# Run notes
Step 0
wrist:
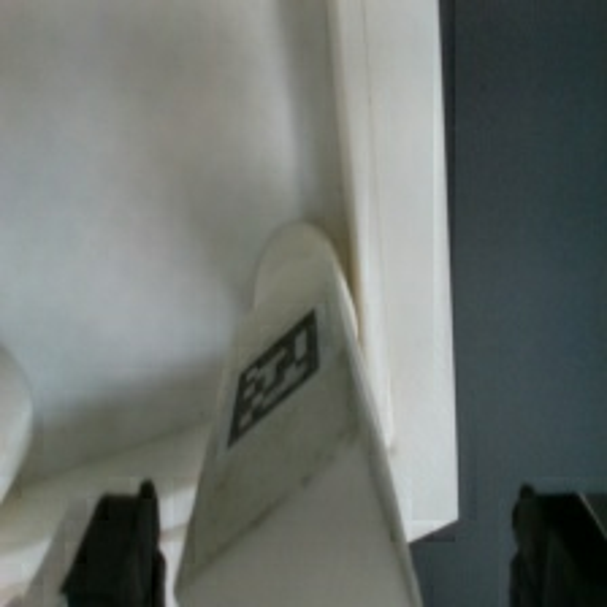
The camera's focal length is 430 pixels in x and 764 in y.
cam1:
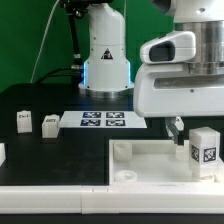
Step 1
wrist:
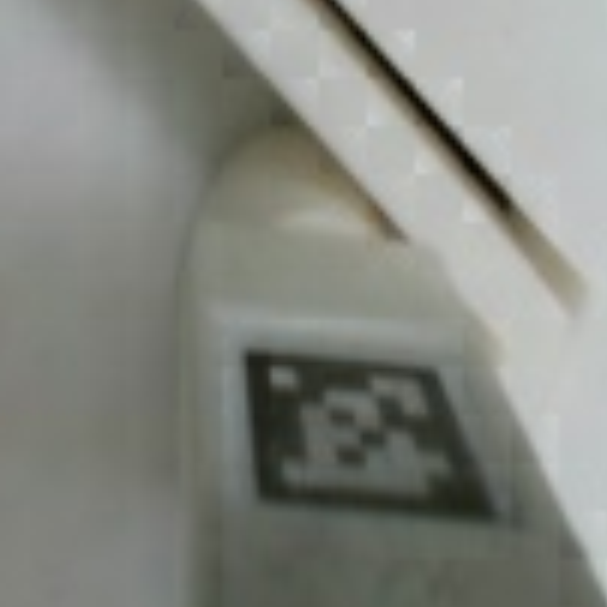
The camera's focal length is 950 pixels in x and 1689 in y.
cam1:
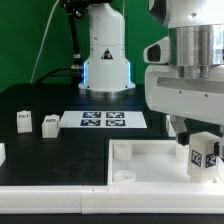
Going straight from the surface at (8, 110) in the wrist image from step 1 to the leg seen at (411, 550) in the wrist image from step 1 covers 9 centimetres.
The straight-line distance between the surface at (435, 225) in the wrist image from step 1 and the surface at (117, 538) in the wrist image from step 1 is 6 centimetres.
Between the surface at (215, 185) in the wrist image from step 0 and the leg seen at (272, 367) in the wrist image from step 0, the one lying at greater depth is the surface at (215, 185) in the wrist image from step 0.
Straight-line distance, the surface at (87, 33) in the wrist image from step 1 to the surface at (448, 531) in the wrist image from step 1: 8 centimetres.
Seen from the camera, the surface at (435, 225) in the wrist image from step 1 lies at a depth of 12 centimetres.
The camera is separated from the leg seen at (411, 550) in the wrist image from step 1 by 7 centimetres.
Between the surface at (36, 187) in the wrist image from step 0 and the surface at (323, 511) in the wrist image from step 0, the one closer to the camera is the surface at (323, 511) in the wrist image from step 0.
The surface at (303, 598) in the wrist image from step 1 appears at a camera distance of 7 centimetres.
